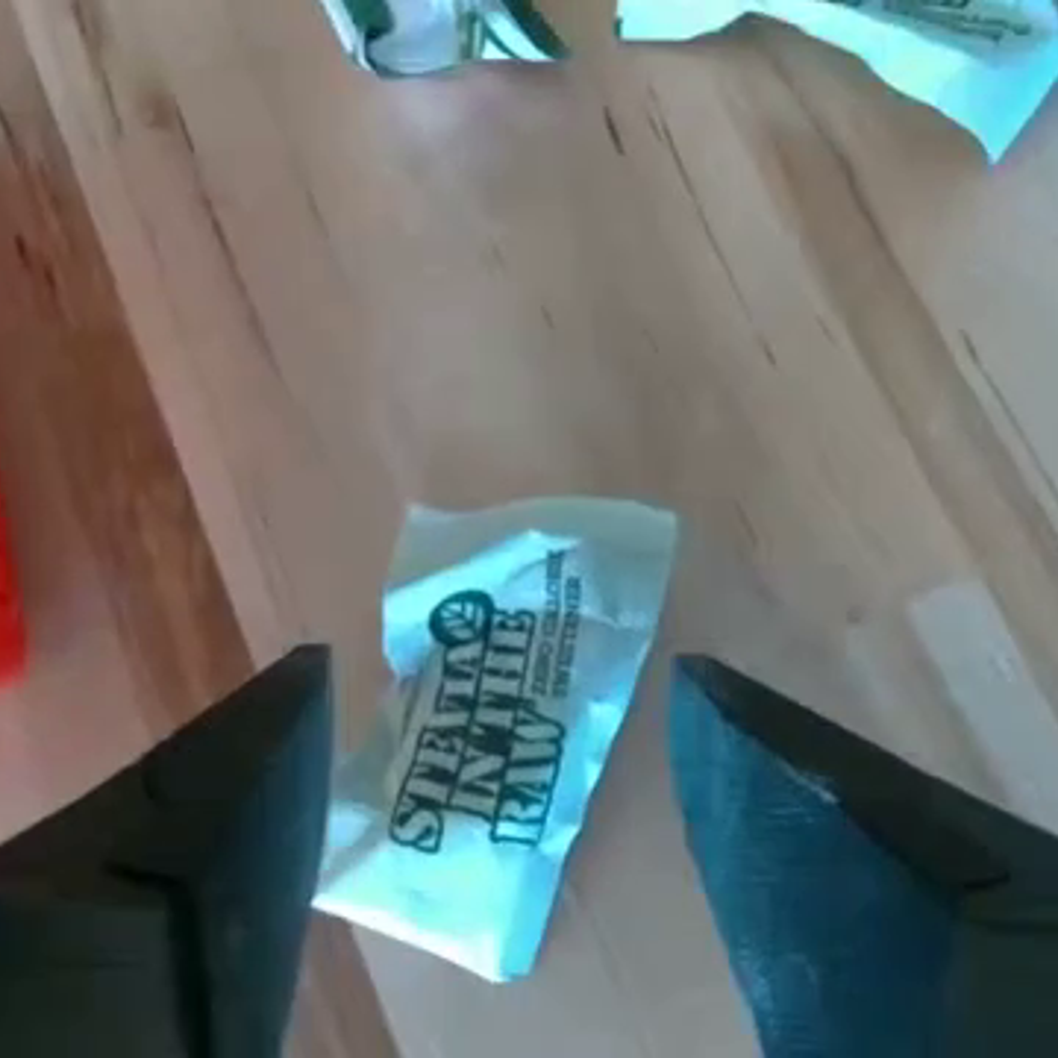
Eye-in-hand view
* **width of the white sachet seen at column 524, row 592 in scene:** 2.9 cm.
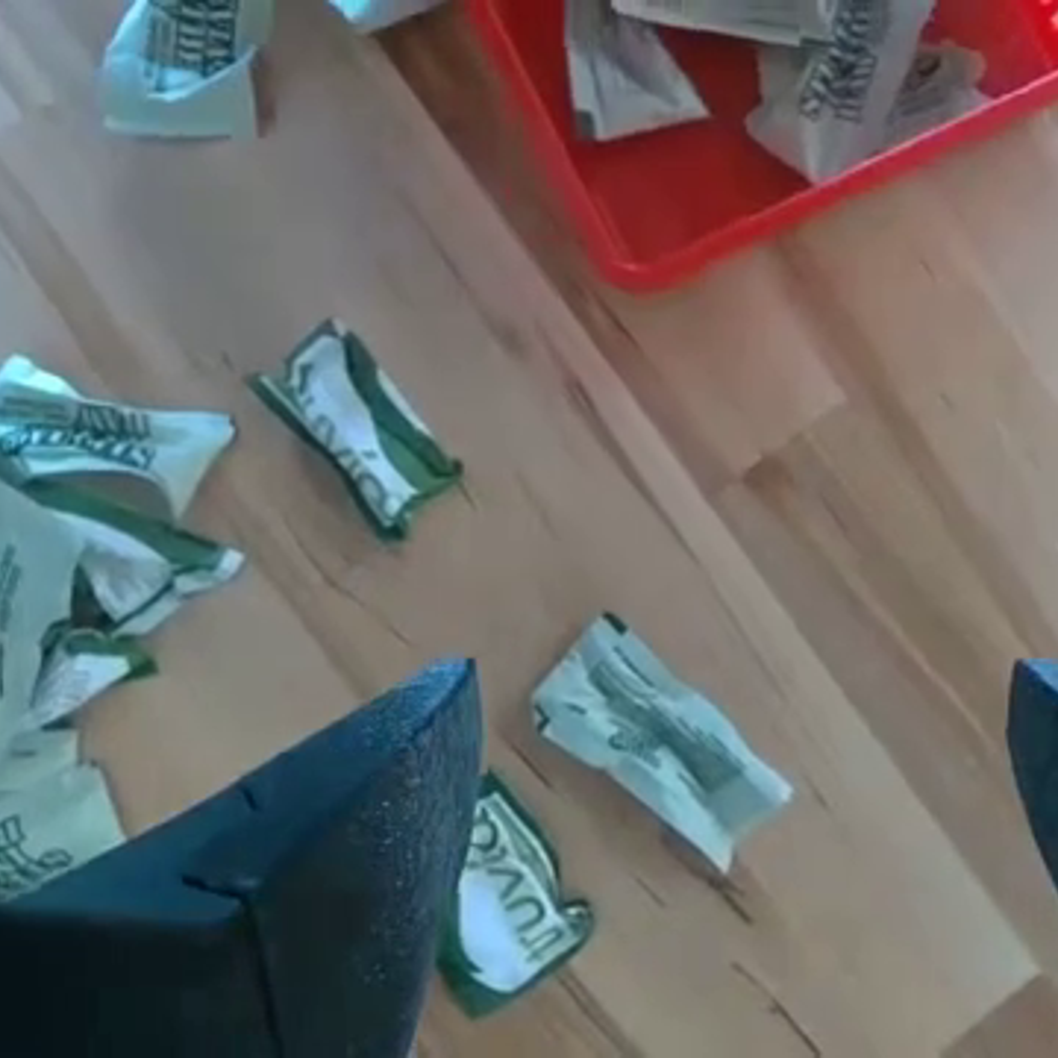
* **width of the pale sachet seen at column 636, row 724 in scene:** 2.7 cm.
